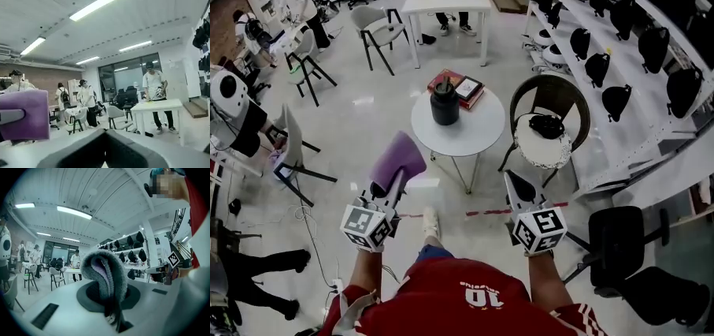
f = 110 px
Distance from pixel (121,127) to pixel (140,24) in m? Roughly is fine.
2.9 m
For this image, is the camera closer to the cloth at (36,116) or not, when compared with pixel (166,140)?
Yep
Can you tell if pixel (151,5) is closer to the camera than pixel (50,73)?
Yep
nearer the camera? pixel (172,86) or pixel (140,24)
Pixel (140,24)
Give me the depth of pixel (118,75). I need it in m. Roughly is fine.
5.3 m
